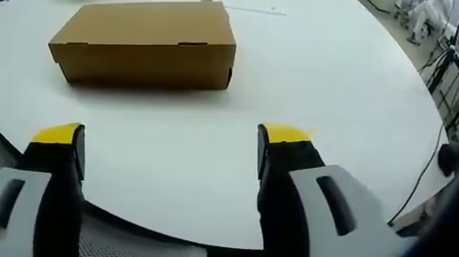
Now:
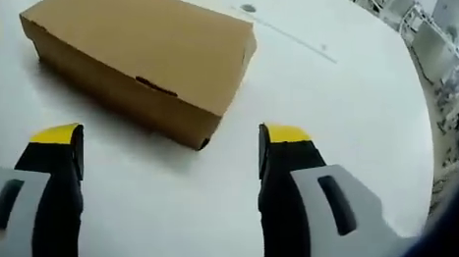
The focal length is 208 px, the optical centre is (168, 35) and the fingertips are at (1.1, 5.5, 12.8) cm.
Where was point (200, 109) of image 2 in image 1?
[225, 46]
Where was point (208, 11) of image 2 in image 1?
[187, 2]
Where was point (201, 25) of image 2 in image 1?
[193, 10]
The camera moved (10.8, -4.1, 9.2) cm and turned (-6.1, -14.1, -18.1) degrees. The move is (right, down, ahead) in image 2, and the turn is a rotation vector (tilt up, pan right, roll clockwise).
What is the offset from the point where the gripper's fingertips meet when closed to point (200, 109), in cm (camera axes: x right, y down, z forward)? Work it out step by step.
Match in image 1: (225, 46)
Lens distortion: small
With the camera's turn undone = (225, 46) rotated by (6.1, 14.1, 18.1) degrees = (280, 52)
Parallax in x = 280 - 200 = 80 px
Pixels from centre = 280 - 168 = 112 px
Depth = (focal length * move right - pixels from centre * move ahead) / parallax = (208 * 10.8 - 112 * 9.2) / 80 = (2246.4 - 1030.4) / 80 = 1216 / 80 = 15.2 cm
Right of the camera ~ 2.5 cm
Down from the camera ~ 5.8 cm
From the fingertips = (right, down, depth) - fingertips = (2.5, 5.8, 15.2) - (1.1, 5.5, 12.8) = (1.4, 0.3, 2.4) cm
Between the fingers? no
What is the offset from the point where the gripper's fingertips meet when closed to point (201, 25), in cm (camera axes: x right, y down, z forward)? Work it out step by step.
Match in image 1: (193, 10)
Lens distortion: small
With the camera's turn undone = (193, 10) rotated by (6.1, 14.1, 18.1) degrees = (259, 3)
Parallax in x = 259 - 201 = 58 px
Pixels from centre = 259 - 168 = 91 px
Depth = (focal length * move right - pixels from centre * move ahead) / parallax = (208 * 10.8 - 91 * 9.2) / 58 = (2246.4 - 837.2) / 58 = 1409.2 / 58 = 24.3 cm
Right of the camera ~ 4.0 cm
Down from the camera ~ -1.3 cm
From the fingertips = (right, down, depth) - fingertips = (4.0, -1.3, 24.3) - (1.1, 5.5, 12.8) = (2.9, -6.8, 11.5) cm
Between the fingers? no
